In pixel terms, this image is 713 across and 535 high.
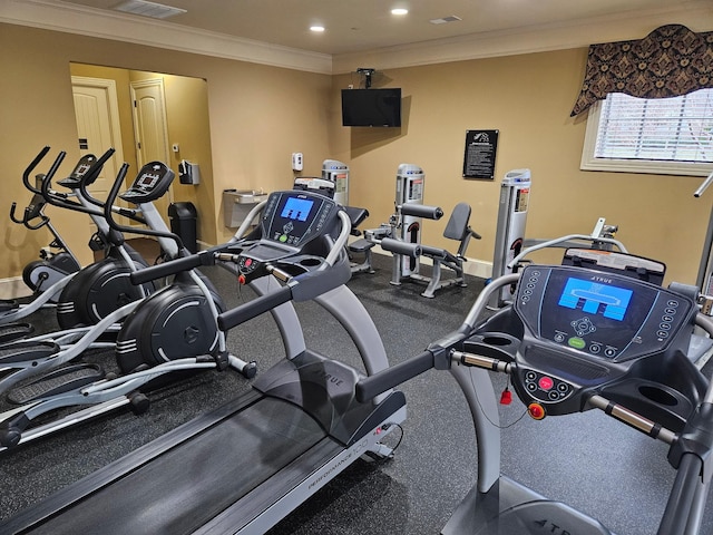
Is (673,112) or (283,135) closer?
(673,112)

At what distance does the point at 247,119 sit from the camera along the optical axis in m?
5.88

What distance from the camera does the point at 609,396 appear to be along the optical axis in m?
1.16

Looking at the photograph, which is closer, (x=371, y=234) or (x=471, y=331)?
(x=471, y=331)

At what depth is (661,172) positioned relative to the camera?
4.12 metres

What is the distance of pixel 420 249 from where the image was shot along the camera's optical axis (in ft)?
14.4

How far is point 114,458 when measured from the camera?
7.52 feet

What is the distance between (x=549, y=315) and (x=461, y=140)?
4.41 metres

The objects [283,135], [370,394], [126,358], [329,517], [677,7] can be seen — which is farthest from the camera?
[283,135]

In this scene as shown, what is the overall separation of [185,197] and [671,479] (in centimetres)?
592

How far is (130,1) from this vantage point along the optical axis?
3992 millimetres

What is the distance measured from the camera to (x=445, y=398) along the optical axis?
287 centimetres

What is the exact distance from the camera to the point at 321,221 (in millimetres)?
2244

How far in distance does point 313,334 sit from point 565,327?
106 inches

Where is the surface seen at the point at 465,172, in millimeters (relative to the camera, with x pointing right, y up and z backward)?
(1276, 1119, -5449)

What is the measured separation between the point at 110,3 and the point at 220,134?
178 centimetres

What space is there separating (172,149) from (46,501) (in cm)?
519

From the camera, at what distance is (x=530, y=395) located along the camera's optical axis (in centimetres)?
118

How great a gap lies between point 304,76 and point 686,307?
19.5ft

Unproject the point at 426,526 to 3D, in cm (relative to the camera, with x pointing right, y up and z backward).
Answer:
(29, -106, -190)

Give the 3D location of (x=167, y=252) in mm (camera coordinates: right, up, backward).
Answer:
(-1158, 92, -2846)

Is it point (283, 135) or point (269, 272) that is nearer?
point (269, 272)

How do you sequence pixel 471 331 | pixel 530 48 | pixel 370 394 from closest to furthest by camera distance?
1. pixel 370 394
2. pixel 471 331
3. pixel 530 48
